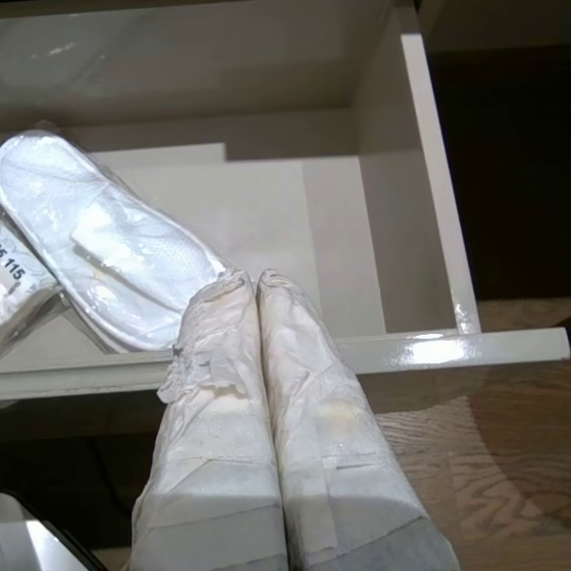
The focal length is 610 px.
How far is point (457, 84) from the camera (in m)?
1.045
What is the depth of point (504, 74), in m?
1.050
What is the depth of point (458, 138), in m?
1.023
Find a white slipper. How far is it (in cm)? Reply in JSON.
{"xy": [130, 263], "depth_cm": 50.2}
